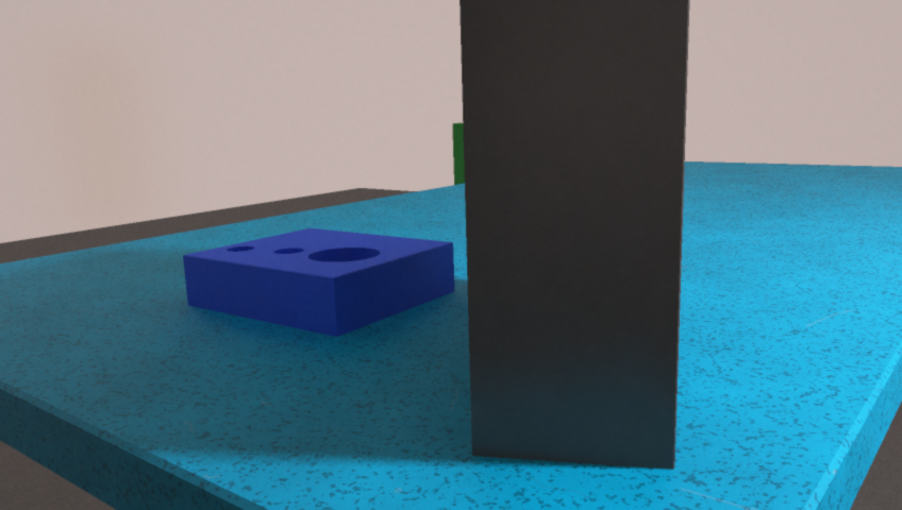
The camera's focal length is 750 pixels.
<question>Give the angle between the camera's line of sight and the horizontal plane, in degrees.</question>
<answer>12</answer>
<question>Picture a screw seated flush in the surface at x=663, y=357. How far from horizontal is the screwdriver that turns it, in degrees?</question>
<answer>0</answer>
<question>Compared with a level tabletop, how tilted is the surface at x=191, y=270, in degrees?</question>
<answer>90</answer>
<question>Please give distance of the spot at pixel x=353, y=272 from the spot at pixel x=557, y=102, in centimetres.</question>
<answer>18.3</answer>
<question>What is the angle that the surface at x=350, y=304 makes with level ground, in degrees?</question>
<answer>90</answer>
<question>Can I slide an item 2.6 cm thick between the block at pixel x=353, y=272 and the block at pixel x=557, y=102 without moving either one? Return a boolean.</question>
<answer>True</answer>
